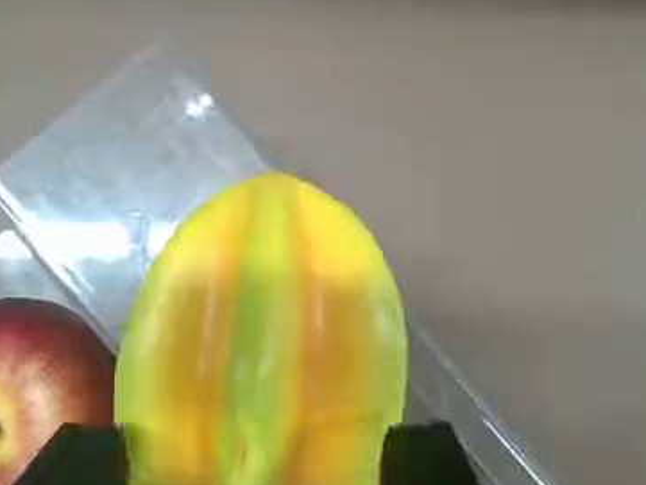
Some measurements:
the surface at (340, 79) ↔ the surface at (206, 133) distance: 173 millimetres
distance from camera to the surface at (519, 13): 382 millimetres
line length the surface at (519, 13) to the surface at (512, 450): 237 millimetres
